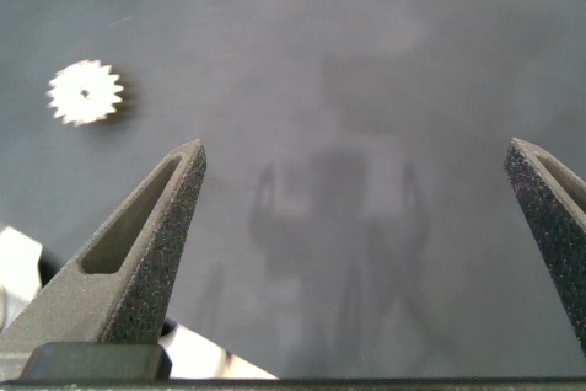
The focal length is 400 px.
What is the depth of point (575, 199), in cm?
9.8
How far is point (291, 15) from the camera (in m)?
0.29
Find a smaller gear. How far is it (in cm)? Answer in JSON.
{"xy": [85, 89], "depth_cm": 27.1}
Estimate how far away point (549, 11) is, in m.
0.28
